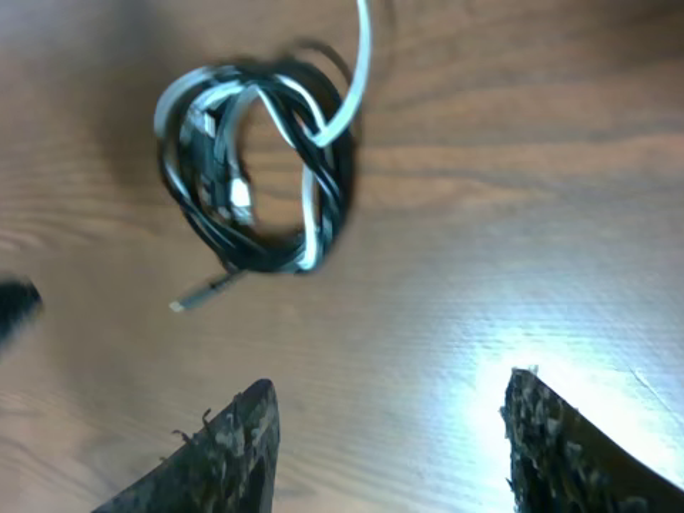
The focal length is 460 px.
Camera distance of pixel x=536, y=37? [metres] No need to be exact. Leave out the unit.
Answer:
0.19
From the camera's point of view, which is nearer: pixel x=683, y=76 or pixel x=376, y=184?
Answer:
pixel x=683, y=76
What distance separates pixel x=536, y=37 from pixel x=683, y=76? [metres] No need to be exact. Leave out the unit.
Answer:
0.06
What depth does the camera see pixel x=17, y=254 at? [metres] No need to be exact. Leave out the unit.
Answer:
0.49
